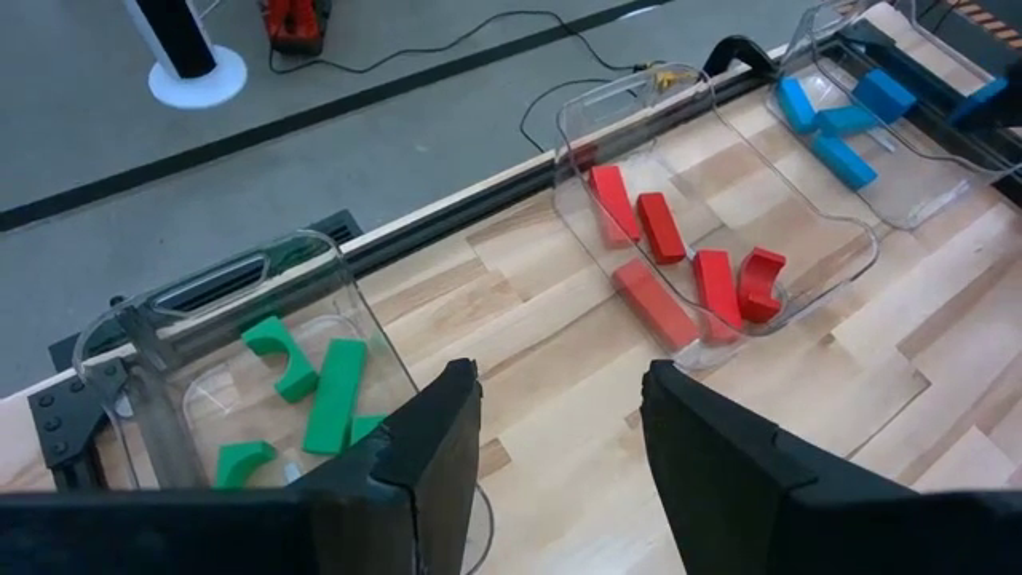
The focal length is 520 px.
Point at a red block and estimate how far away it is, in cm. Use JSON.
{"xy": [655, 213], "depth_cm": 51.1}
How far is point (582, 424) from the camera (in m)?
0.425
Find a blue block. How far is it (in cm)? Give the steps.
Location: (832, 150)
Opposite edges: (817, 137), (866, 183)
Apparent size = sqrt((866 - 817)**2 + (183 - 137)**2) = 67 px
Actual size ~ 7.3 cm
Depth = focal length * actual size / apparent size = 520 * 7.3 / 67 = 56.7 cm
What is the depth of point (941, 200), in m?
0.576
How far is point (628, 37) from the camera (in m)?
2.018
